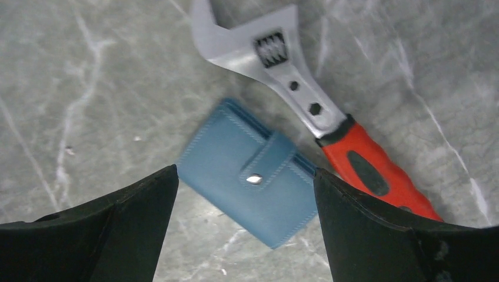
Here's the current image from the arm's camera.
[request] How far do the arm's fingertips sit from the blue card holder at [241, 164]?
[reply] The fingertips are 0.033 metres from the blue card holder at [241, 164].
